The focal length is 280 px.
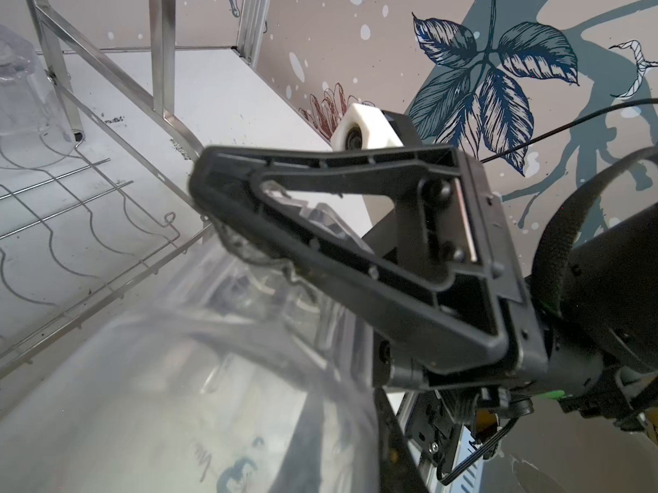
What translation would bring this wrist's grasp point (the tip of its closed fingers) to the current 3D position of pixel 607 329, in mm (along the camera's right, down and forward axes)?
(112, -16, 15)

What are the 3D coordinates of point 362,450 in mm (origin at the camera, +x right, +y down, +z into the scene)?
(8, 46, 68)

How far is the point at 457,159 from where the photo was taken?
89mm

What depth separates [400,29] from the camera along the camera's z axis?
49.9cm

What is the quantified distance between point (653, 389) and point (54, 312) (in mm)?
468

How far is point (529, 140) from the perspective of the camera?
0.463m

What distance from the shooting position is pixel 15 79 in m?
0.246

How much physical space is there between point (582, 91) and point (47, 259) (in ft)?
2.359

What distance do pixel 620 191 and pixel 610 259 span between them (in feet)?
1.611

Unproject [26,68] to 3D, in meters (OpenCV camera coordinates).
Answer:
(-0.258, -0.143, 0.248)

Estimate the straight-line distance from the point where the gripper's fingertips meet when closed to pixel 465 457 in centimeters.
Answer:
39.7

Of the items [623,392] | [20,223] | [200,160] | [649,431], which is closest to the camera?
[200,160]

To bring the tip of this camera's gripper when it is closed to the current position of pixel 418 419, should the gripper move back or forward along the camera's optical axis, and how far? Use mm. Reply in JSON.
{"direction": "forward", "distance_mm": 270}

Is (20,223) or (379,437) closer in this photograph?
(379,437)

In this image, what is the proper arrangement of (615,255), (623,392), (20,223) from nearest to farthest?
(615,255) → (623,392) → (20,223)

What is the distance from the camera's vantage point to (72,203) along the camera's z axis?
33.9 cm

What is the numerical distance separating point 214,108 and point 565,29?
58.0 cm

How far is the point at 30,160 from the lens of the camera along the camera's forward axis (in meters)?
0.343

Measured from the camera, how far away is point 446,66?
484 millimetres

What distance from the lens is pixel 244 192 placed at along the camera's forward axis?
70 mm

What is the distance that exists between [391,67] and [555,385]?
0.571 m

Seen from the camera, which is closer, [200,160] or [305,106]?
[200,160]

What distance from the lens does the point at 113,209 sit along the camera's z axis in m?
0.355

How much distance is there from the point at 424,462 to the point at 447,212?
38.1 centimetres

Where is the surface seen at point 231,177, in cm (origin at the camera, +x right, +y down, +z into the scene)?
(-2.4, -1.6, 7.0)

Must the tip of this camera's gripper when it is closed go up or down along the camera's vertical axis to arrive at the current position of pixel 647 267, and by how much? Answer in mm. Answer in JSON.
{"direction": "up", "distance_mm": 41}

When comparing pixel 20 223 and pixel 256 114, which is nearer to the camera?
pixel 20 223
